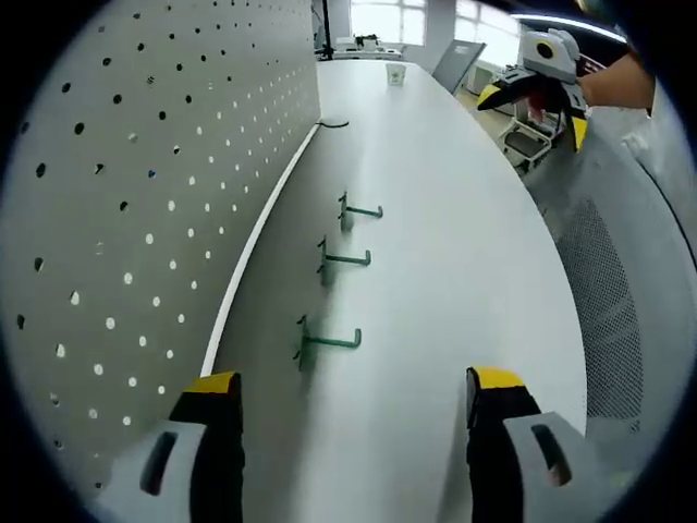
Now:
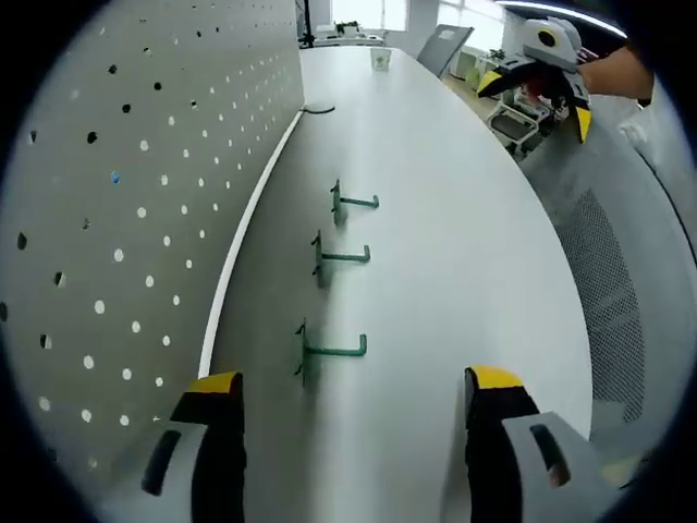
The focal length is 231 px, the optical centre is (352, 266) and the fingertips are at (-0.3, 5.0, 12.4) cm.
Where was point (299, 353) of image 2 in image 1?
[299, 340]
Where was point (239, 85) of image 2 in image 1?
[259, 100]
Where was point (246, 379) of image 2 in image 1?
[245, 378]
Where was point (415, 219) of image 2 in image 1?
[416, 228]
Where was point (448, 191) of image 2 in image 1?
[449, 203]
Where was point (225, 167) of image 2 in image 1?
[244, 173]
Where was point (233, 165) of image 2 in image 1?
[251, 172]
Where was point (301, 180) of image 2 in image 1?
[312, 191]
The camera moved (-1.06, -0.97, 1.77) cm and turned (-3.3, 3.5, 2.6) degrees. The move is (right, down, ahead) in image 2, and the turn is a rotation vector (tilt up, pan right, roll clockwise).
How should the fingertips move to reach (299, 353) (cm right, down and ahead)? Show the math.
Same point in image 1: (299, 340)
Lens distortion: small
Corrected for the turn = (299, 340) rotated by (3.3, -3.5, -2.6) degrees = (288, 329)
Disparity in y = 329 - 353 = -24 px
Pixels from centre = 329 - 266 = 63 px
Depth = (focal length * move down - pixels from centre * move ahead) / disparity = (231 * (-0.97) - 63 * 1.77) / (-24) = (-224.07 - 111.51) / (-24) = -335.58 / (-24) = 14.0 cm
Right of the camera ≈ -3.4 cm
Down from the camera ≈ 5.6 cm
Offset = (right, down, depth) - fingertips = (-3.4, 5.6, 14.0) - (-0.3, 5.0, 12.4) = (-3.1, 0.6, 1.6) cm
Would the fingertips close on that exact spot? no
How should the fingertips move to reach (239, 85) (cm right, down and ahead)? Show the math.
Same point in image 1: (259, 100)
Lens distortion: too large to triangulate
Depth ≈ 13.6 cm
Right of the camera ≈ -9.9 cm
Down from the camera ≈ -15.9 cm
Offset = (right, down, depth) - fingertips = (-9.9, -15.9, 13.6) - (-0.3, 5.0, 12.4) = (-9.6, -20.9, 1.2) cm
Would the fingertips close on that exact spot? no
